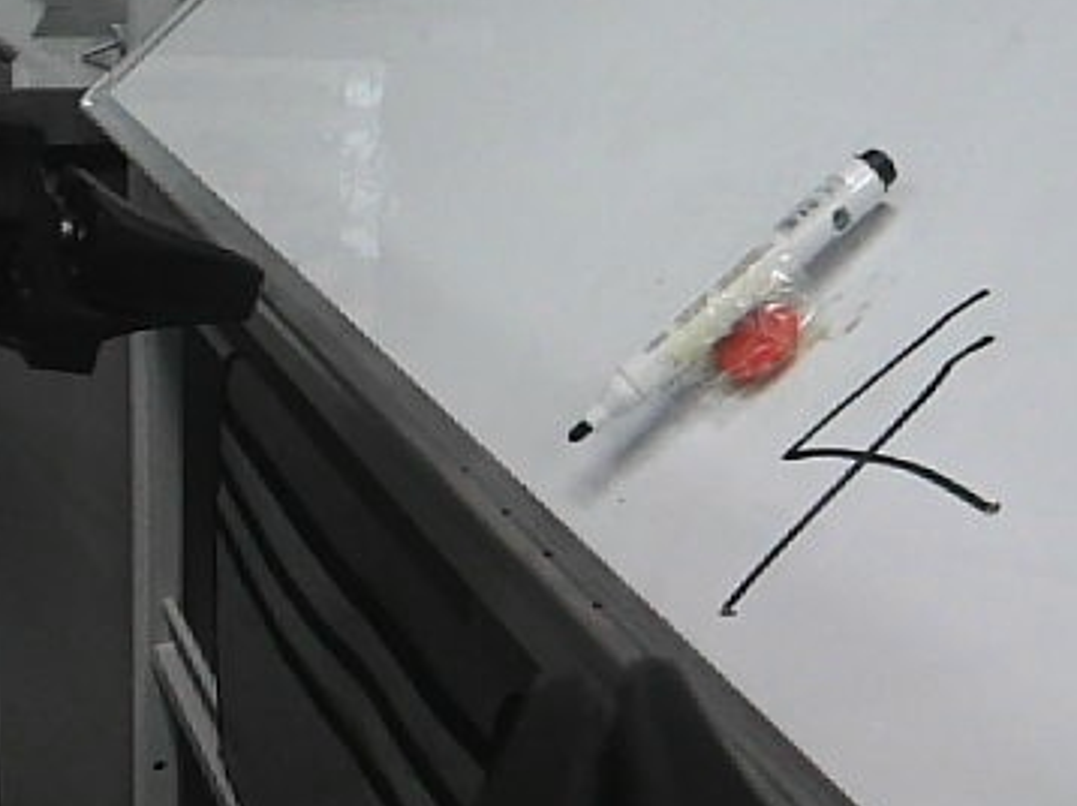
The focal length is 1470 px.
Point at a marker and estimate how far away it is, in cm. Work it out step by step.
Location: (846, 196)
Opposite edges: (574, 440), (889, 157)
Apparent size = sqrt((889 - 574)^2 + (440 - 157)^2) = 423 px
True size: about 13.2 cm
Depth = focal length * true size / apparent size = 1470 * 13.2 / 423 = 45.9 cm
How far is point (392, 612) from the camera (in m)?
0.631
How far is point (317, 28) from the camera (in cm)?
82.6
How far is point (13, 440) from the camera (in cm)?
110.2
